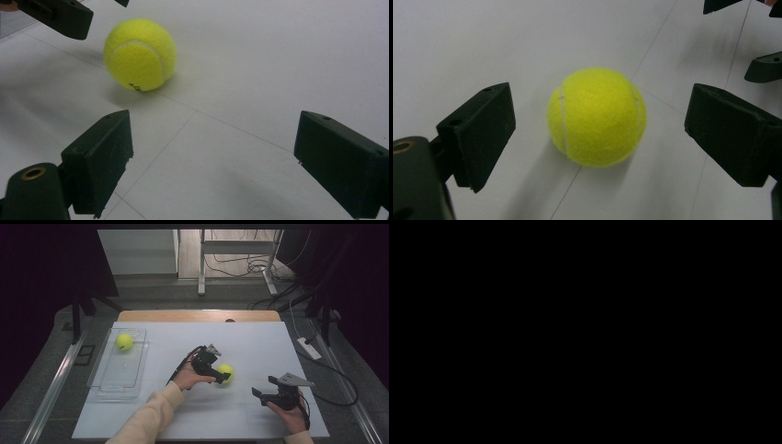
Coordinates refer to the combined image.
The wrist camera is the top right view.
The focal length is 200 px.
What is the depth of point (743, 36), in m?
0.261
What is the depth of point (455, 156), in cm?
6.4
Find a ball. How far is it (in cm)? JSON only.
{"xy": [598, 117], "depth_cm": 10.7}
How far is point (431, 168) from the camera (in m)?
0.051
